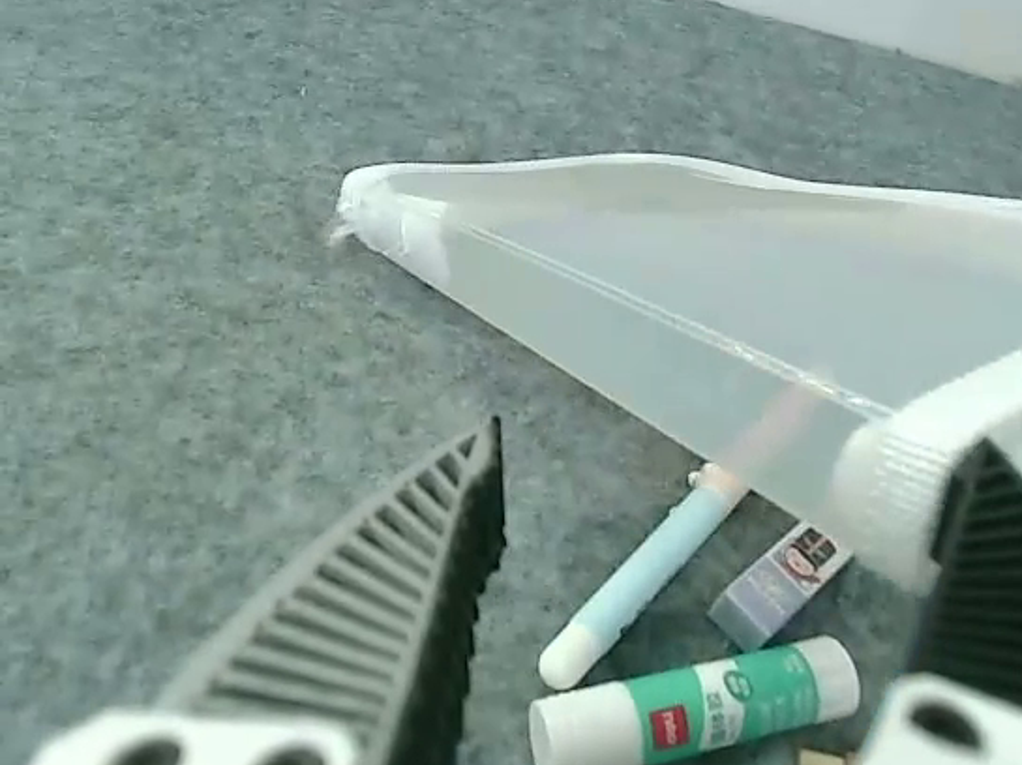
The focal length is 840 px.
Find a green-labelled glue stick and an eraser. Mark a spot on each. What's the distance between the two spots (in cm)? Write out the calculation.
Green-labelled glue stick: pixel (696, 707), depth ~ 18.9 cm
Eraser: pixel (779, 580), depth ~ 21.8 cm
Difference across the image ~ 3.2 cm
Depth difference = 21.8 - 18.9 = 2.9 cm
Straight-line distance = sqrt(difference across the image**2 + depth difference**2) = sqrt(3.2**2 + 2.9**2) = 4.3 cm
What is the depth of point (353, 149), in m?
0.29
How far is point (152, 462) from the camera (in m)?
0.22
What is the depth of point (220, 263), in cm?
25.5
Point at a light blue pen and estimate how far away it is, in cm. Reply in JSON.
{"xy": [647, 576], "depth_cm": 21.1}
